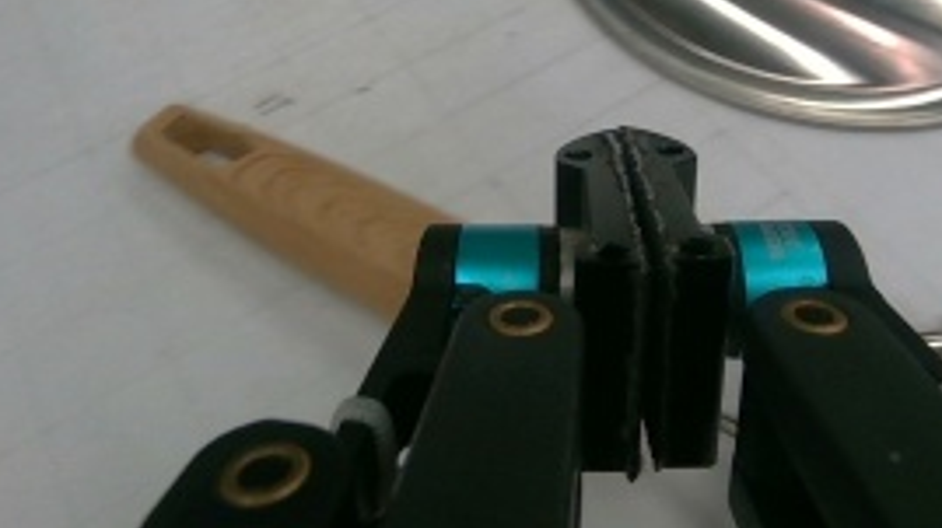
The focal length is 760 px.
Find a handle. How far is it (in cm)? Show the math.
Pixel: (274, 190)
Endpoints: (260, 240), (310, 152)
Size in the image = √((310 - 260)² + (240 - 152)²) = 101 px
Physical size ≈ 2.0 cm
Depth = focal length × physical size / size in the image = 760 × 2.0 / 101 = 15.0 cm
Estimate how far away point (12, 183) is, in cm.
16.7
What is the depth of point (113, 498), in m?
0.128
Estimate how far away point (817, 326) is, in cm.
6.8
